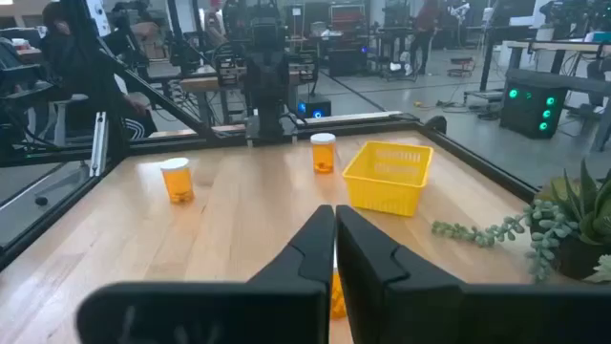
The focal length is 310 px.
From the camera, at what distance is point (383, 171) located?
0.544 meters

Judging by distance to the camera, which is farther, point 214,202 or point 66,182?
point 66,182

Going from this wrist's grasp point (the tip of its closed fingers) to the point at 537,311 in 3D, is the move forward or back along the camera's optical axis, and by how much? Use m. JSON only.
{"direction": "back", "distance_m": 0.077}

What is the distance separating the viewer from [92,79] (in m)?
0.636

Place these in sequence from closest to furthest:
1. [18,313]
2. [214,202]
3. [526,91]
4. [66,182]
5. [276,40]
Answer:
[18,313] < [214,202] < [276,40] < [66,182] < [526,91]

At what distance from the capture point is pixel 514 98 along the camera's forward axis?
332.7 cm

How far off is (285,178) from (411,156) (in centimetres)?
22.7

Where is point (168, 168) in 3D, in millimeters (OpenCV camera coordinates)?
(-211, -3, 474)

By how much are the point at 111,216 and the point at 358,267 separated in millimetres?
516

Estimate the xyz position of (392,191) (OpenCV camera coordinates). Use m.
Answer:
(0.122, 0.029, 0.420)

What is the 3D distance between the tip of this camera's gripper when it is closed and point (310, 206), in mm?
367

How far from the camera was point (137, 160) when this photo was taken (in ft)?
2.296

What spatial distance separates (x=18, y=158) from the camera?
0.694m

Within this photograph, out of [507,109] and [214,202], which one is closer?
[214,202]

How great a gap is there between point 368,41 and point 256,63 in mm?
4619

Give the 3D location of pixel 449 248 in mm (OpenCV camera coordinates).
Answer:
(177, 96, 369)

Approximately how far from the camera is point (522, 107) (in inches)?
127.87

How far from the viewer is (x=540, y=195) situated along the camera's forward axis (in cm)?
34.0

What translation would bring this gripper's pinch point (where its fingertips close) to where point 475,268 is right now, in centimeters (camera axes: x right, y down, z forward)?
(18.1, 9.1, 22.8)

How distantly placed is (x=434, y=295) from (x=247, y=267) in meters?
0.340

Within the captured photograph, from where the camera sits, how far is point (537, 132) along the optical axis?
3.146 metres

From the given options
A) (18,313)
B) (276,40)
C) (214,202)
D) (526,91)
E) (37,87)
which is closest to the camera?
(18,313)

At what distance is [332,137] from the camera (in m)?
0.563

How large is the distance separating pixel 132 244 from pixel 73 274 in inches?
2.75

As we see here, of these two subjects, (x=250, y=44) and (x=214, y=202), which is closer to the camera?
(x=214, y=202)

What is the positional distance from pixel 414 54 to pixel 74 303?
511.6 cm

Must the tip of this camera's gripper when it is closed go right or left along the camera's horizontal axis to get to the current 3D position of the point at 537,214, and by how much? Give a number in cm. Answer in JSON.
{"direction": "right", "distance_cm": 23.6}
